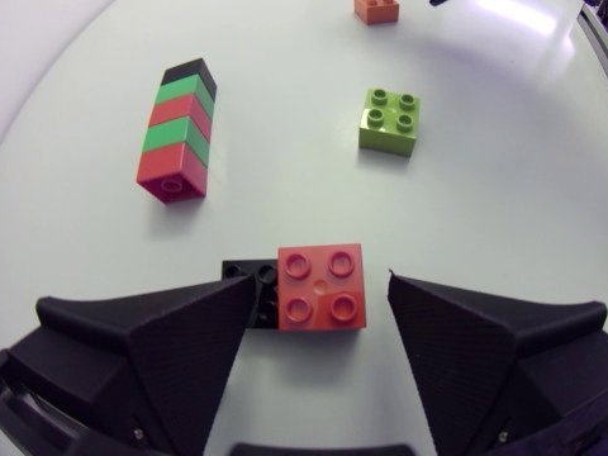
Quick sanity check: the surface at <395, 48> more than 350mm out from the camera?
Nope.
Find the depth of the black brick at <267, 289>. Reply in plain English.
The estimated depth of the black brick at <267, 289> from the camera is 121mm.
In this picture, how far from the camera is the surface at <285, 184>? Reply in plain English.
The depth of the surface at <285, 184> is 159mm.
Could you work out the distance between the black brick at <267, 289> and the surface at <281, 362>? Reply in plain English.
Going straight from the black brick at <267, 289> to the surface at <281, 362> covers 41mm.
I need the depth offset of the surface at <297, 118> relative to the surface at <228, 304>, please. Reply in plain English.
From the camera, the surface at <297, 118> is more distant than the surface at <228, 304> by 76mm.
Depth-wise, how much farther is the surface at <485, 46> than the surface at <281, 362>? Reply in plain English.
The distance from the camera to the surface at <485, 46> exceeds that to the surface at <281, 362> by 48mm.
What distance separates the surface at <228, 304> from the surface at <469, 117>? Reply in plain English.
The vector from the surface at <228, 304> to the surface at <469, 117> has a length of 178mm.
